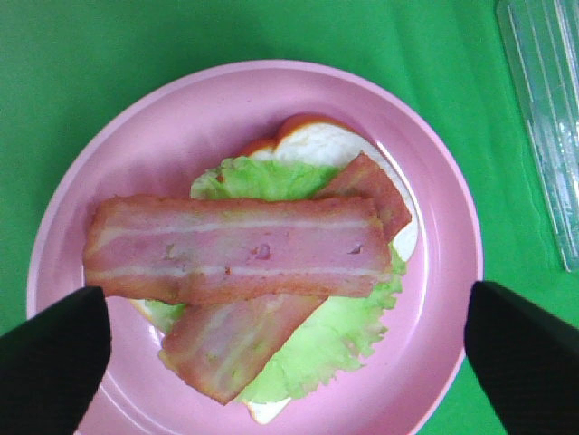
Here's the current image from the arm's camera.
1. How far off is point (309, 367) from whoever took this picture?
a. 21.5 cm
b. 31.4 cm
a.
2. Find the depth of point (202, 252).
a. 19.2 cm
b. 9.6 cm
a.
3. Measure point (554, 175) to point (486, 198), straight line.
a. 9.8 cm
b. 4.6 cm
b.
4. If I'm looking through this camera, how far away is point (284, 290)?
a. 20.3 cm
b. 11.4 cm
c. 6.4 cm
a.
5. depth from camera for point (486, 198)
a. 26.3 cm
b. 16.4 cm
a.
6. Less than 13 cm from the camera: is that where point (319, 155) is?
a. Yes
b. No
b.
